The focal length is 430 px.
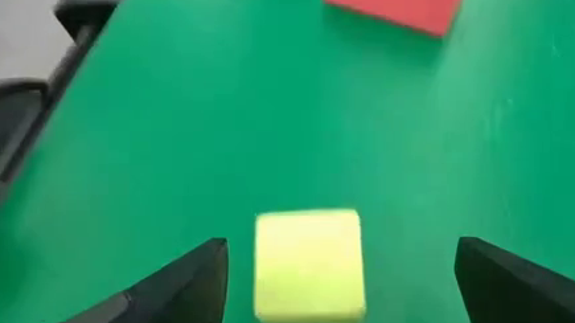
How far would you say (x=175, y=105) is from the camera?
7.64 inches

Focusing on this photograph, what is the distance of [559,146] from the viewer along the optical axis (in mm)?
163

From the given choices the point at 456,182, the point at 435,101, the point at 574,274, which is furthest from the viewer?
the point at 435,101

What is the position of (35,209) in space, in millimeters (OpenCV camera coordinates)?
(-101, 19, 172)

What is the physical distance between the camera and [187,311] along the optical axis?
0.077 meters

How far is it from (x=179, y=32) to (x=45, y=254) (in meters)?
0.120

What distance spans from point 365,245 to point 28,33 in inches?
65.72

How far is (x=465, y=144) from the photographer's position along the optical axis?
16.8 centimetres

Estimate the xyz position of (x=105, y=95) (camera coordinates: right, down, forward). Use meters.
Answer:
(-0.084, -0.030, 0.201)

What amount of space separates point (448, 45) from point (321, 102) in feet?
0.216

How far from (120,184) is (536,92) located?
0.176m

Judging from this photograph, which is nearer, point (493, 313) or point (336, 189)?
point (493, 313)

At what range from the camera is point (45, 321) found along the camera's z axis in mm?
148

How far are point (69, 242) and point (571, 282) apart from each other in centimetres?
16.1

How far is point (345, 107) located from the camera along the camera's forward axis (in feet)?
0.603

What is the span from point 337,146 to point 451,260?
0.061 m

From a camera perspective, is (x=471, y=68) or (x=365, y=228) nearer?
(x=365, y=228)

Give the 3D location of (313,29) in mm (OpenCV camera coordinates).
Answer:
(13, -64, 211)

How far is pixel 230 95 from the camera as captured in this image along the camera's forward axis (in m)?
0.194

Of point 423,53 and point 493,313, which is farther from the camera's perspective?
point 423,53

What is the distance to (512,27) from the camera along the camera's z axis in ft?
0.649

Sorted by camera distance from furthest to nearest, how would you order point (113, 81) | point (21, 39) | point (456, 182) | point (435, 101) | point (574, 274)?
point (21, 39) > point (113, 81) > point (435, 101) > point (456, 182) > point (574, 274)

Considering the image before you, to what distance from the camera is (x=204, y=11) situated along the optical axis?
0.225 meters
